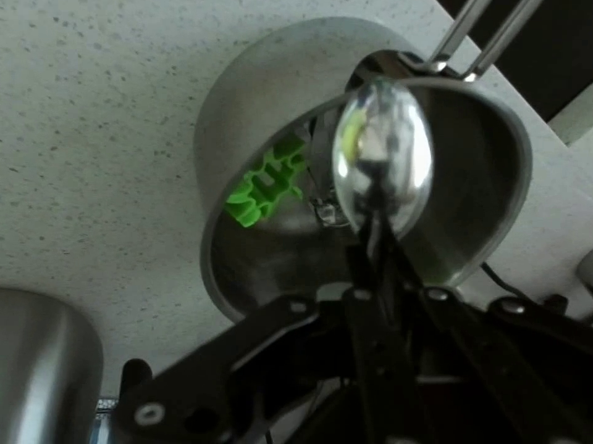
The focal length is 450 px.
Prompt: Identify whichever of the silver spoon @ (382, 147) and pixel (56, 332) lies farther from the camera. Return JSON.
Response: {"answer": "pixel (56, 332)"}

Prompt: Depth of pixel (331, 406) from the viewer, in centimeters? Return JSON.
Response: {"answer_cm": 8.8}

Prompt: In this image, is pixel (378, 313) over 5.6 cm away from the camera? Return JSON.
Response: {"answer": true}

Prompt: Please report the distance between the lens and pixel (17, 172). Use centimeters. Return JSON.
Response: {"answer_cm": 26.4}

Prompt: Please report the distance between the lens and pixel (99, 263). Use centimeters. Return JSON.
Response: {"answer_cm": 33.0}

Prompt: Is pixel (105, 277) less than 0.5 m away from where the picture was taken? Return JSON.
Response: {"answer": true}

